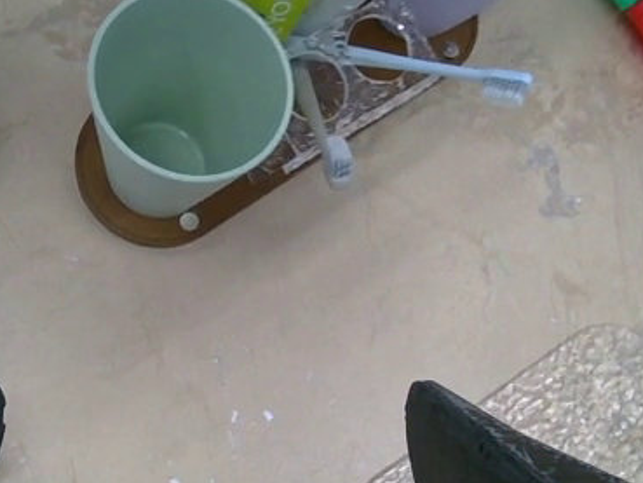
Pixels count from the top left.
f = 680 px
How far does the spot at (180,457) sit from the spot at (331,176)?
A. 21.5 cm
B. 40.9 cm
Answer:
A. 21.5 cm
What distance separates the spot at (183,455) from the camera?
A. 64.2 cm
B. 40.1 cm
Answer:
B. 40.1 cm
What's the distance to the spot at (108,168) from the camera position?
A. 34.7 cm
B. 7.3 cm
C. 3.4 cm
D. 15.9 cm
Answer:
A. 34.7 cm
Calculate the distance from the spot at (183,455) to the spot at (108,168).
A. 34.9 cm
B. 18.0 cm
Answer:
B. 18.0 cm
